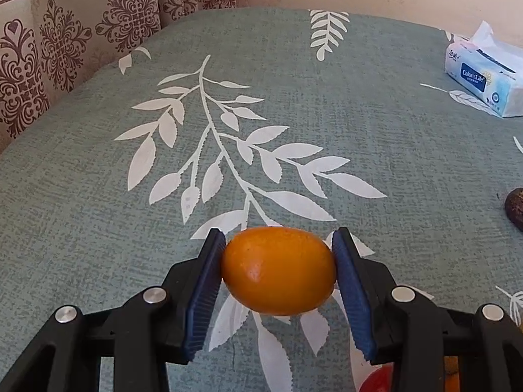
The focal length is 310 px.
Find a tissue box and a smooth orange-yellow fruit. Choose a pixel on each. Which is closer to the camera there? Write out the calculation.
Tissue box: at (489, 80), depth ≈ 30.3 cm
Smooth orange-yellow fruit: at (277, 270), depth ≈ 9.9 cm
Depths: 9.9 < 30.3
Answer: smooth orange-yellow fruit
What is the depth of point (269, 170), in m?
0.22
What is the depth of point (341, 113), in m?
0.28
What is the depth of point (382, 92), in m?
0.32
